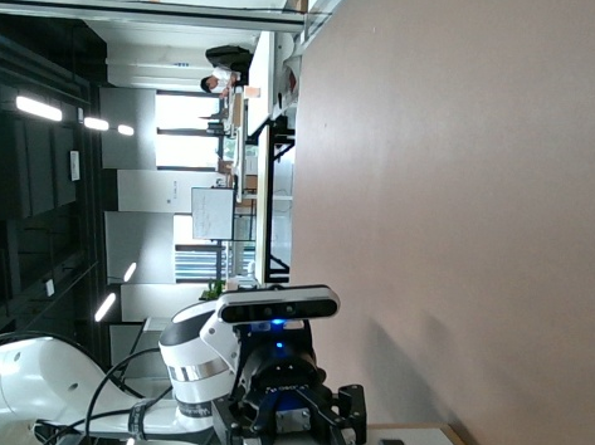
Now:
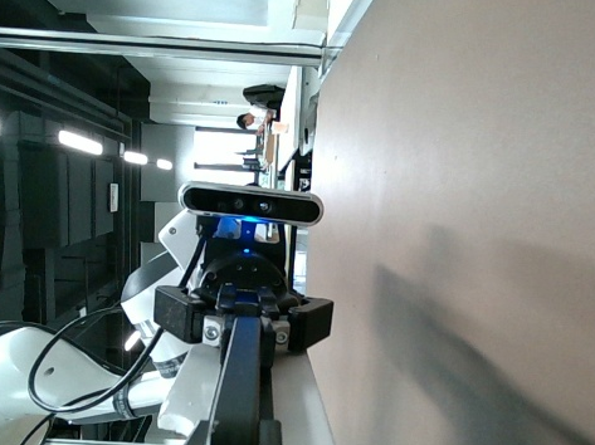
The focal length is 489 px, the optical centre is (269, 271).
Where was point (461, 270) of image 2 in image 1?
[475, 232]
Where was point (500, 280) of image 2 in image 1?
[515, 239]
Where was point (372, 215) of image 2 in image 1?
[373, 182]
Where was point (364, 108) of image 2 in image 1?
[359, 79]
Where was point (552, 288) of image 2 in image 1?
[567, 244]
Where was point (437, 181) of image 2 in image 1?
[447, 152]
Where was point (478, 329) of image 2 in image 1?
[494, 282]
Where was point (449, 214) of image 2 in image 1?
[462, 182]
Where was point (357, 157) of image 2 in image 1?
[353, 126]
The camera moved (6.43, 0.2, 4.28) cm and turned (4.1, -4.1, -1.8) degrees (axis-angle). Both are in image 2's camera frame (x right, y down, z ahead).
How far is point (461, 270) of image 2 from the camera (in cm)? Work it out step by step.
In image 1: (475, 232)
Lens distortion: small
Without the rotation = (475, 232) rotated by (-4.1, 4.1, 1.8) degrees = (518, 274)
Shift in x = 518 − 461 = 57 px
Pixels from centre = 518 − 269 = 249 px
Depth = (focal length × move right − pixels from centre × move ahead) / shift = (489 × 6.43 − 249 × 4.28) / 57 = (3144.27 − 1065.72) / 57 = 2078.55 / 57 = 36.5 cm
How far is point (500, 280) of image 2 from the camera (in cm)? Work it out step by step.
In image 1: (515, 239)
Lens distortion: small
Without the rotation = (515, 239) rotated by (-4.1, 4.1, 1.8) degrees = (561, 282)
Shift in x = 561 − 500 = 61 px
Pixels from centre = 561 − 269 = 292 px
Depth = (focal length × move right − pixels from centre × move ahead) / shift = (489 × 6.43 − 292 × 4.28) / 61 = (3144.27 − 1249.76) / 61 = 1894.51 / 61 = 31.1 cm
